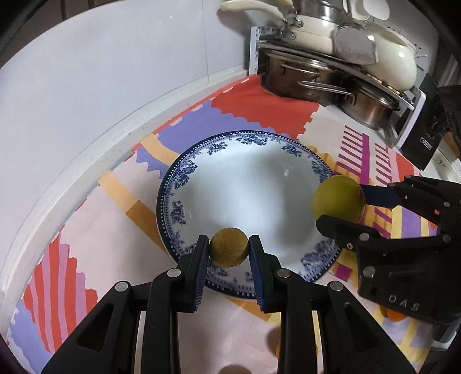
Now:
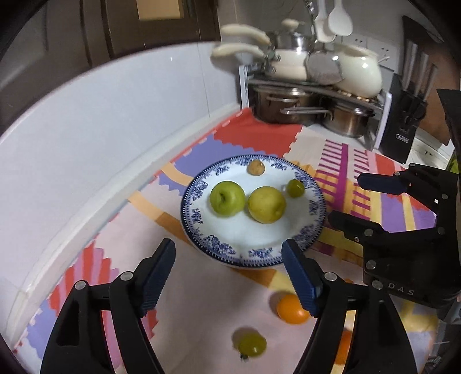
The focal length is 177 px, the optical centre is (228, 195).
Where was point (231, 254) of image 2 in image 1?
[222, 276]
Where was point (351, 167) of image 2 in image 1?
[373, 164]
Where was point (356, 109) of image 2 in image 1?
[381, 99]
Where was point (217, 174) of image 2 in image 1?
[211, 153]
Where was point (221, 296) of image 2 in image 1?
[205, 327]
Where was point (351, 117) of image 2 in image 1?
[375, 106]
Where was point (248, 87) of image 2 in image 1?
[259, 51]
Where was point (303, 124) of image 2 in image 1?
[320, 103]
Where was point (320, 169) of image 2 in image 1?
[341, 161]
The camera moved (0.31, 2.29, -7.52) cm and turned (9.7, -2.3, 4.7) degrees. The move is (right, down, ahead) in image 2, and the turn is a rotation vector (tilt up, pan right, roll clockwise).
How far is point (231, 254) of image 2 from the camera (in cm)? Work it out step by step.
Same point in image 1: (222, 276)
Lens distortion: too large to triangulate
Estimated depth ≈ 20.4 cm
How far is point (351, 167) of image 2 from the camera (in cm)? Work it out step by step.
Same point in image 1: (373, 164)
Lens distortion: too large to triangulate
Estimated depth ≈ 30.8 cm
